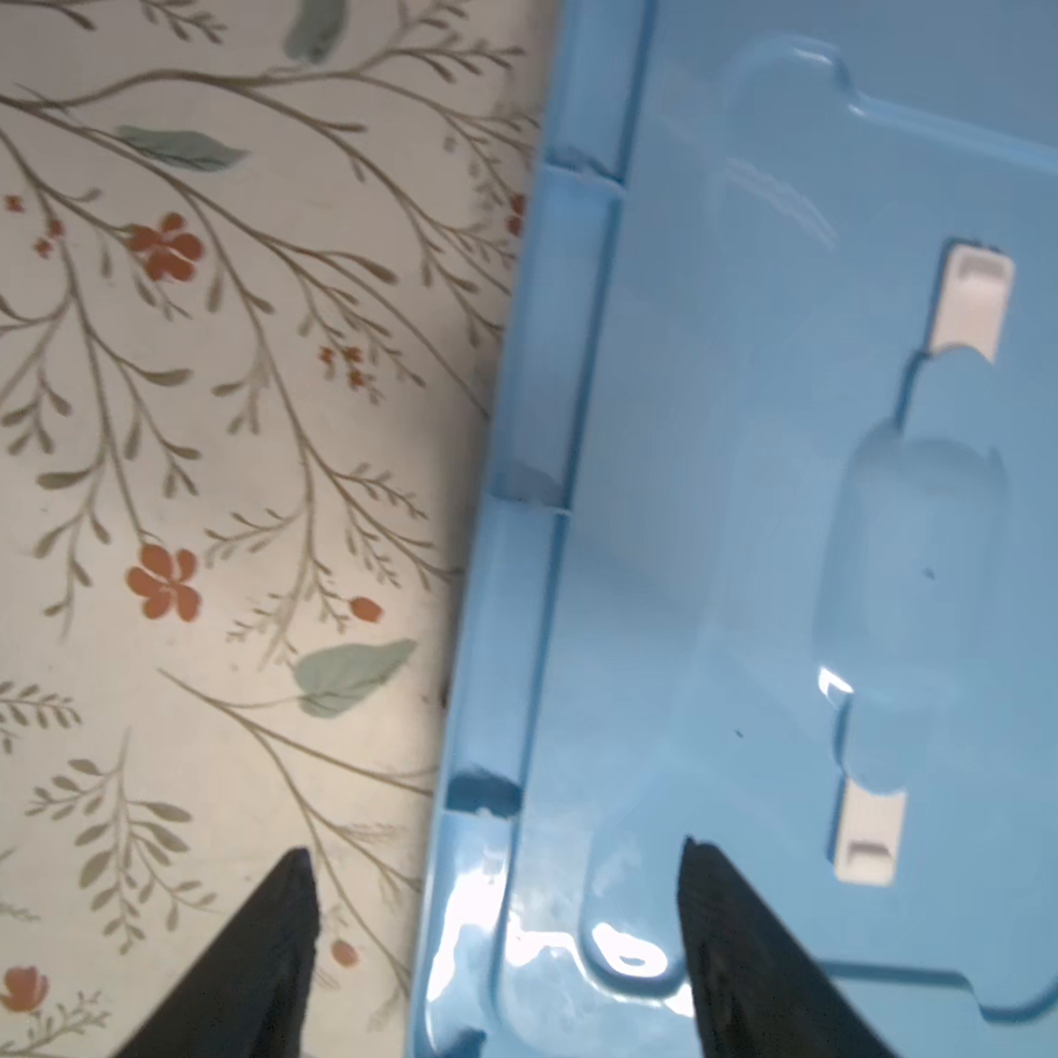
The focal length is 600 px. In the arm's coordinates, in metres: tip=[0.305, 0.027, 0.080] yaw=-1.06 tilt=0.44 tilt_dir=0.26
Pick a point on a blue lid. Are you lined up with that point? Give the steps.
Blue lid: at (905, 606)
Where the gripper would land: (464, 733)
Gap right in the picture ≈ 0.122 m
Gap up in the picture ≈ 0.030 m
Picture right, in the arm's axes = (cos(yaw), sin(yaw)) = (cos(-1.06), sin(-1.06)) = (0.489, -0.872)
Picture up, in the arm's axes = (-sin(yaw), cos(yaw)) = (0.872, 0.489)
Move = gap right × picture right + gap up × picture up = 0.122 × (0.489, -0.872) + 0.030 × (0.872, 0.489) = (0.086, -0.092) m
Target = tip + move = (0.305, 0.027) + (0.086, -0.092) = (0.391, -0.065) m
Length of the move = √(0.086² + (-0.092)²) = 0.126 m
Lined up (within 0.02 m)? 0.126 ≥ 0.02, so no
